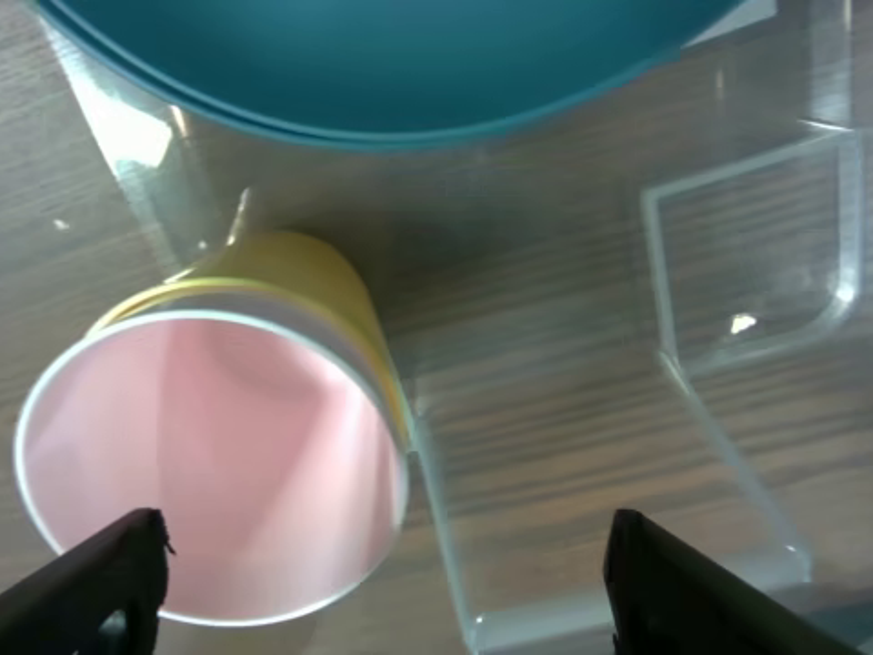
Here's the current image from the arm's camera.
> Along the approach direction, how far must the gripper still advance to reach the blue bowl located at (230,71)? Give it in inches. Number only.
4.0
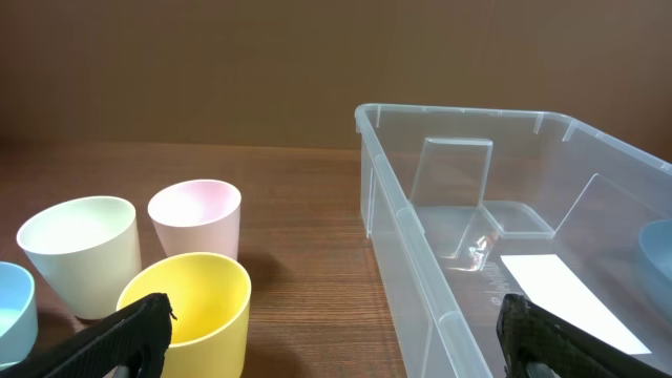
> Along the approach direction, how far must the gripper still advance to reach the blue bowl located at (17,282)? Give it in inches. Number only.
5.3
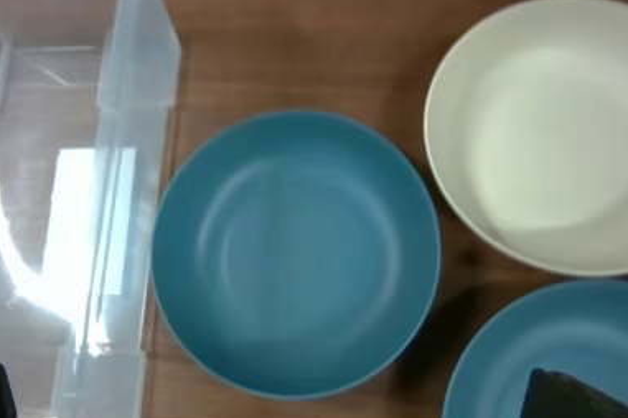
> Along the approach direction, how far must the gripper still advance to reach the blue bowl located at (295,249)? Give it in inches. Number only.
11.4
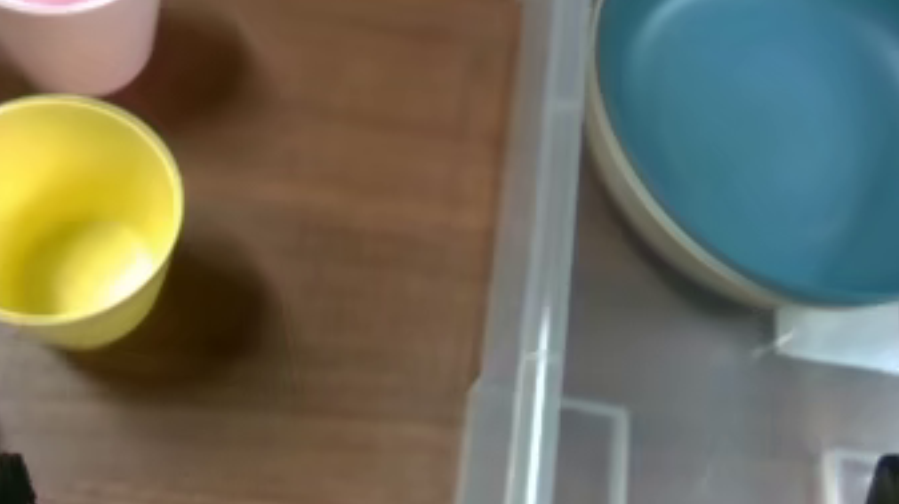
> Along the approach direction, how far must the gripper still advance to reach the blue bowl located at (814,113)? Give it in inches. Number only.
13.1
